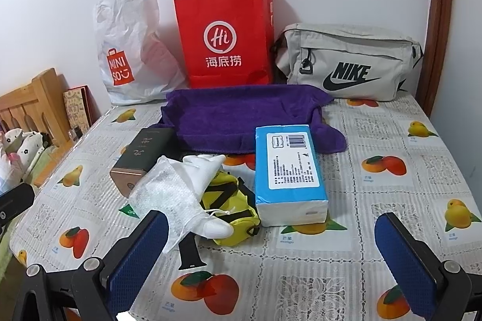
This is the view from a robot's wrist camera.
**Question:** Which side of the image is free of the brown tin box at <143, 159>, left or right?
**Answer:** right

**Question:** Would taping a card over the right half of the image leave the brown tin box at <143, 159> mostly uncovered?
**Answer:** yes

